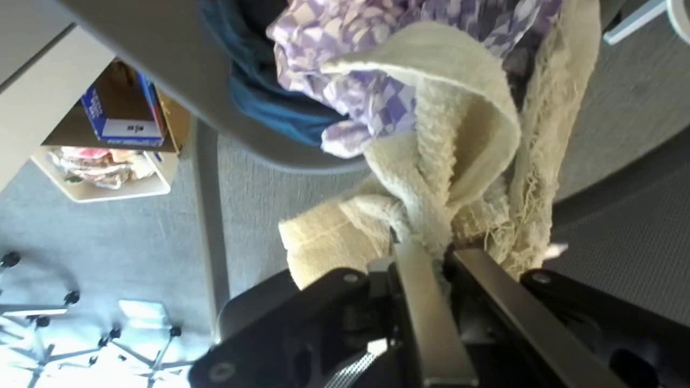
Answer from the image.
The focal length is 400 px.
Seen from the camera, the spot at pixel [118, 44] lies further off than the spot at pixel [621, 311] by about 28.5 centimeters.
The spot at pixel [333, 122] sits 39.2 centimeters from the camera.
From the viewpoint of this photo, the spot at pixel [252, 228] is 187.3 centimeters away.
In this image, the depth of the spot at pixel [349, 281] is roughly 11.7 centimeters.
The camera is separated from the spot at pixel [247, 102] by 39.2 centimeters.
